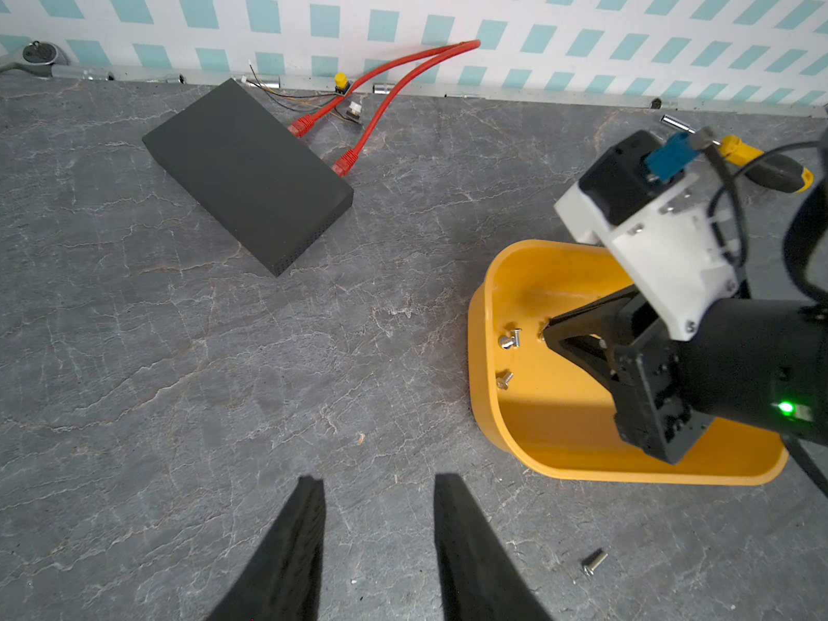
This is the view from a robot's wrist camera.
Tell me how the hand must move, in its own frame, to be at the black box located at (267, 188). left: 9.1 centimeters / up: 3.4 centimeters / forward: 24.6 centimeters
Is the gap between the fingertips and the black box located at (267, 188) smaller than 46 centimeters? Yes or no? yes
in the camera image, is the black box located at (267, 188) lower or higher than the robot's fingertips higher
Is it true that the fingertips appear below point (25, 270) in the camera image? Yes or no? yes
